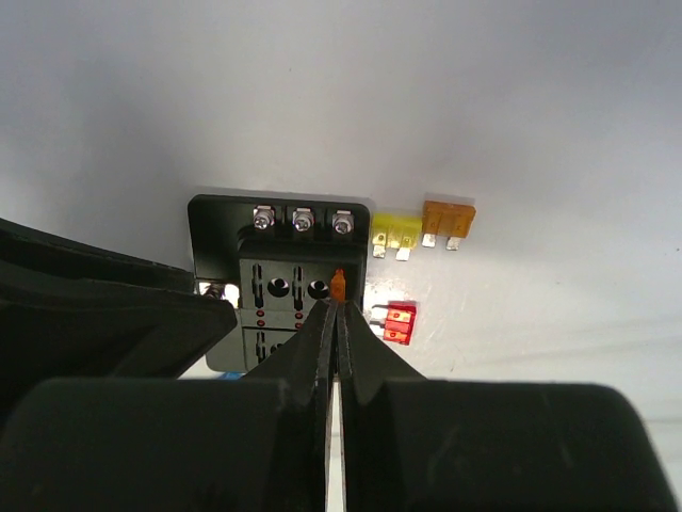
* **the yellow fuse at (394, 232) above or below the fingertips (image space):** above
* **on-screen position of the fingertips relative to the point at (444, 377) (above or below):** above
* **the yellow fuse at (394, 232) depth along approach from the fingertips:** 0.030 m
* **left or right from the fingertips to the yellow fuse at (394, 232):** right
